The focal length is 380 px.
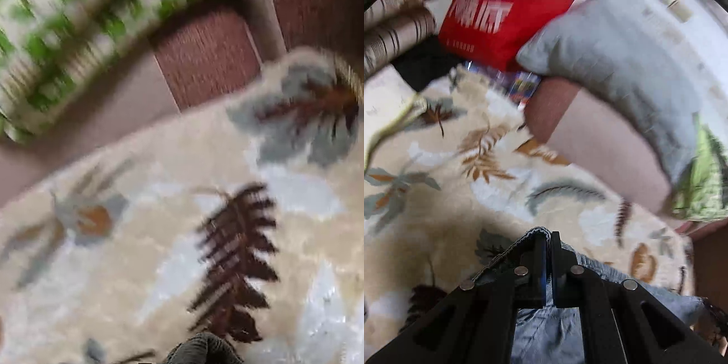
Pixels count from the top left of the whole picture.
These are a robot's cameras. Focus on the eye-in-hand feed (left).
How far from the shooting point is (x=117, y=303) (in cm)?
24.9

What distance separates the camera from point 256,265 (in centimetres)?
23.0

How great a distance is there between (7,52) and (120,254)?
7.62 inches

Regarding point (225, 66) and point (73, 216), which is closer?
point (73, 216)

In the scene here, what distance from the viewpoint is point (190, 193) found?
301 millimetres

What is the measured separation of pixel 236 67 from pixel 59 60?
18.7 cm

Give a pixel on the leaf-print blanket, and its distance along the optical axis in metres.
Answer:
[322,233], 0.228 metres

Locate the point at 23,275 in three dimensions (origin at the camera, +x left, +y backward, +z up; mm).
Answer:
(145, -316, -80)

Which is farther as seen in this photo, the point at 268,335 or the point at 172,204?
the point at 172,204

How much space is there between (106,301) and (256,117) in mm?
204

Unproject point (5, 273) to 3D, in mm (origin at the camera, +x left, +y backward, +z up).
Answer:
(171, -331, -82)

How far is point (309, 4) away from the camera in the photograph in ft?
1.197

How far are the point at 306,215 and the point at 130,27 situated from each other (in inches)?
9.06

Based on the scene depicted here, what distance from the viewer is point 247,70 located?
0.408 meters

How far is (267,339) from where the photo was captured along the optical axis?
0.193m

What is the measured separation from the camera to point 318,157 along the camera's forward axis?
277mm

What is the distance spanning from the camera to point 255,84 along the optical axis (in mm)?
381

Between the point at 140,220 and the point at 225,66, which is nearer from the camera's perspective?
the point at 140,220
